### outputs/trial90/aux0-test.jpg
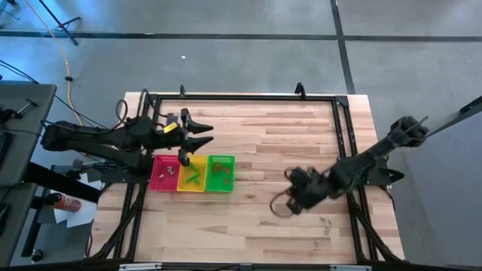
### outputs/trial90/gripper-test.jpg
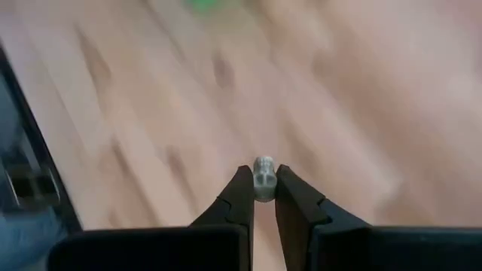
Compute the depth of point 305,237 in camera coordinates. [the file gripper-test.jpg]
approximately 6.3 cm
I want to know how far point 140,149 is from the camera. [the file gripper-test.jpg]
approximately 28.3 cm
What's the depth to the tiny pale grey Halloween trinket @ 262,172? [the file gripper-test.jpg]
approximately 9.6 cm
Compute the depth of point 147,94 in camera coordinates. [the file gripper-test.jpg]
approximately 29.1 cm
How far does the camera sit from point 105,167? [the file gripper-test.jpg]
approximately 29.2 cm
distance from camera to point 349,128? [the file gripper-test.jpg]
approximately 22.8 cm
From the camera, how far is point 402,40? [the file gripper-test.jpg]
approximately 22.6 cm
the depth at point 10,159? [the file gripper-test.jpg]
approximately 29.0 cm
